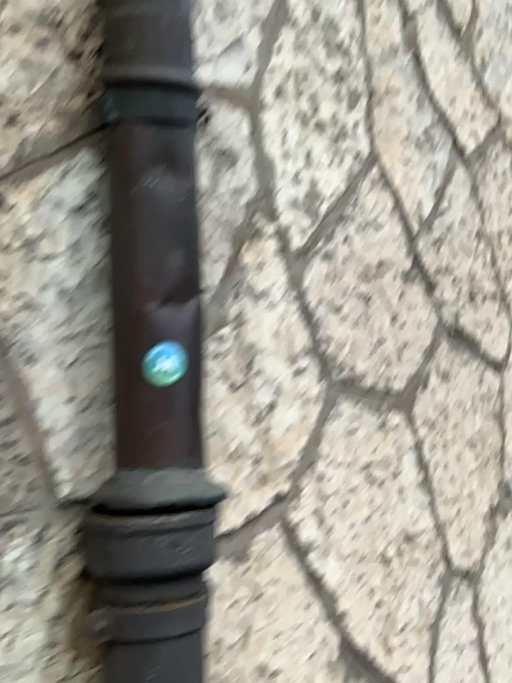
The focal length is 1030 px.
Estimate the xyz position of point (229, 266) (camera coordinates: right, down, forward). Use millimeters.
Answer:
(-36, -101, 1393)

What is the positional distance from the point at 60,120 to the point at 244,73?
0.36m

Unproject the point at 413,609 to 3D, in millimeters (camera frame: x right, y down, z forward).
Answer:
(265, 450, 1764)

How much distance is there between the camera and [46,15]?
1126mm

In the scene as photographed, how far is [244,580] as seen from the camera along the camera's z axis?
1.41 metres

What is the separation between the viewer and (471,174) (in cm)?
202

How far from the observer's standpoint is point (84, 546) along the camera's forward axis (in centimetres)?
114

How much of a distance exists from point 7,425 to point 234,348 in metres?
0.39

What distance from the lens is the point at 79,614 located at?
1161 millimetres

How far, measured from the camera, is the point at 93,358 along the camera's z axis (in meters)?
1.17

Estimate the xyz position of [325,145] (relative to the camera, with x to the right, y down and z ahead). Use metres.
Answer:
(0.11, -0.30, 1.59)

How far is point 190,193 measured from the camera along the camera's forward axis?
114 cm

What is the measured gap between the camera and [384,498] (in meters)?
1.72

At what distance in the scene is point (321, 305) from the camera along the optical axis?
1.57 m

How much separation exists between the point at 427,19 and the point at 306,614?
3.55 feet
